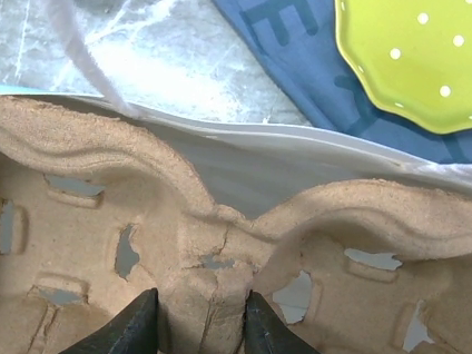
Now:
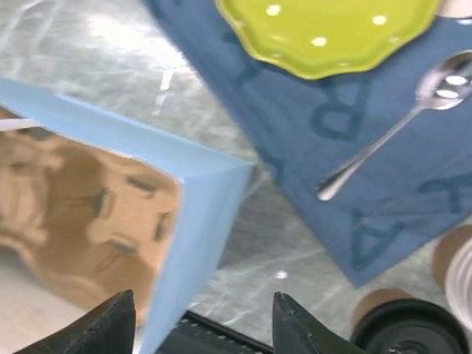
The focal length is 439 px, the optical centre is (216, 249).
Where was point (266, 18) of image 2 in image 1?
[386, 63]
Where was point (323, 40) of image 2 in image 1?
[447, 90]
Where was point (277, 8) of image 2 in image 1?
[398, 52]
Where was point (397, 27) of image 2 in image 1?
out of view
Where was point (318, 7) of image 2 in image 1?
[442, 55]
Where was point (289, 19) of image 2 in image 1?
[410, 67]
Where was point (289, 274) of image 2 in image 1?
hidden
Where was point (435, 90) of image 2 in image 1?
out of view
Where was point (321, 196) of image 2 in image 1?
hidden
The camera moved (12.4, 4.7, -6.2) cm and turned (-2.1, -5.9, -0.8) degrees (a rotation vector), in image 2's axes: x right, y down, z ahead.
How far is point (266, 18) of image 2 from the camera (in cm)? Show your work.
Match in image 1: (386, 63)
Lens distortion: small
With the camera's turn undone = (386, 63) rotated by (2.1, 5.9, 0.8) degrees = (447, 37)
Parallax in x = 447 - 266 = 181 px
Pixels from centre = 447 - 216 = 231 px
Depth = (focal length * move right - pixels from centre * move ahead) / parallax = (439 * 12.4 - 231 * (-6.2)) / 181 = (5443.6 - (-1432.2)) / 181 = 6875.8 / 181 = 38.0 cm
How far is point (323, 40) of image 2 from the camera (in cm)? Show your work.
Match in image 1: (447, 90)
Lens distortion: small
With the camera's turn undone = (447, 90) rotated by (2.1, 5.9, 0.8) degrees = (515, 64)
Parallax in x = 515 - 323 = 192 px
Pixels from centre = 515 - 216 = 299 px
Depth = (focal length * move right - pixels from centre * move ahead) / parallax = (439 * 12.4 - 299 * (-6.2)) / 192 = (5443.6 - (-1853.8)) / 192 = 7297.4 / 192 = 38.0 cm
